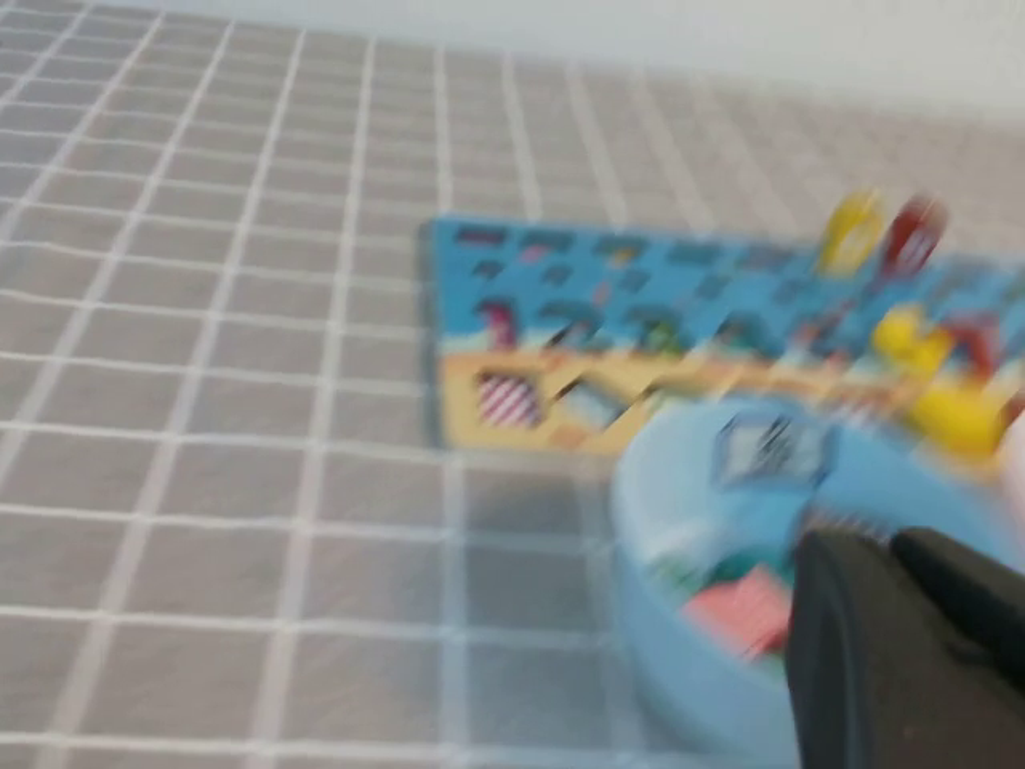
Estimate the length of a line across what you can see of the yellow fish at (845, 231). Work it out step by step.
Actual span ≈ 2.7 cm
Edges: (826, 225), (878, 242)
Apparent span = √((878 - 826)² + (242 - 225)²) = 55 px
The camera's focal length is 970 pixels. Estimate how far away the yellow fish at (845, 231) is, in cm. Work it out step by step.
Depth = focal length × actual span / apparent span = 970 × 2.7 / 55 = 47.6 cm
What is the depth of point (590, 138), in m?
0.617
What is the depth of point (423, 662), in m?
0.273
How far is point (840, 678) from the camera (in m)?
0.095
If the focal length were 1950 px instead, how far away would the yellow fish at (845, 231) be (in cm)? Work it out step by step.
Depth = focal length × actual span / apparent span = 1950 × 2.7 / 55 = 95.7 cm
